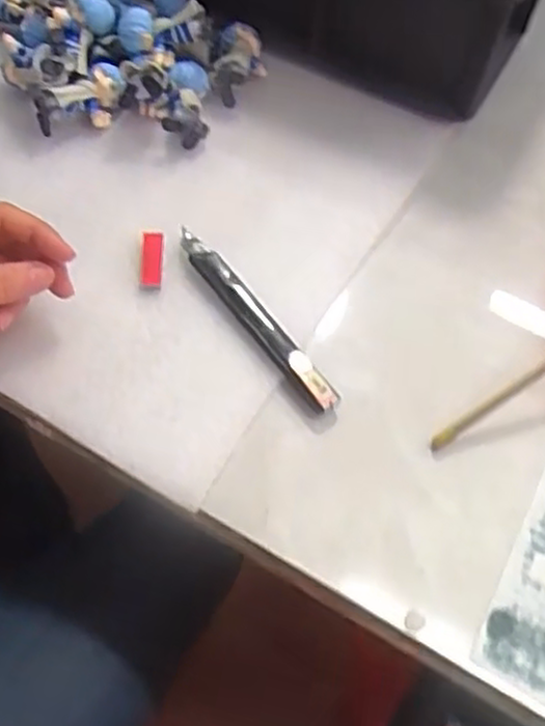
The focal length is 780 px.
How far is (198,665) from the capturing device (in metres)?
1.123

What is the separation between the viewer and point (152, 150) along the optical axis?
1.659 feet

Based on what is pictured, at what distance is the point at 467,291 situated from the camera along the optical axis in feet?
1.527

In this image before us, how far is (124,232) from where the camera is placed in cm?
46.6

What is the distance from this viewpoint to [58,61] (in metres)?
0.487

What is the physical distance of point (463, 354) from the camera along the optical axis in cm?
44.4

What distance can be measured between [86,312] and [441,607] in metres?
0.243

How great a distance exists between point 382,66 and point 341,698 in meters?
0.828

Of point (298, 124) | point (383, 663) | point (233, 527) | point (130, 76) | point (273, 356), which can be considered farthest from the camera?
point (383, 663)

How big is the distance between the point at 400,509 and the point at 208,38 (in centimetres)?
33.0

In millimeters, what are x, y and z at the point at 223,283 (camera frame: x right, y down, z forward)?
(-28, -46, 449)

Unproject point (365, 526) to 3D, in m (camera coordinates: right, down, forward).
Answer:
(0.047, 0.082, 0.399)

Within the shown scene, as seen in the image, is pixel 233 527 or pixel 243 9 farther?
pixel 243 9

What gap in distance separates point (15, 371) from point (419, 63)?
12.80 inches

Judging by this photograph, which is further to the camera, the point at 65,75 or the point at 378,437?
the point at 65,75

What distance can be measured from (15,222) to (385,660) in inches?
33.27

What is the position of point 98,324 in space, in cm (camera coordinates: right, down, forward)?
(-9.8, -2.2, 43.8)

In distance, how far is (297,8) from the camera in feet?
1.720

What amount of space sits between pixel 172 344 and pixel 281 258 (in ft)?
0.302

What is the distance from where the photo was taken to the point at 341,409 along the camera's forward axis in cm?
42.2

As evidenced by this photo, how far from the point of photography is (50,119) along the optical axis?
50.6 centimetres

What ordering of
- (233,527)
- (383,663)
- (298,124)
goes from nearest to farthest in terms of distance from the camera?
(233,527), (298,124), (383,663)

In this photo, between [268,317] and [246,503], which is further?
[268,317]
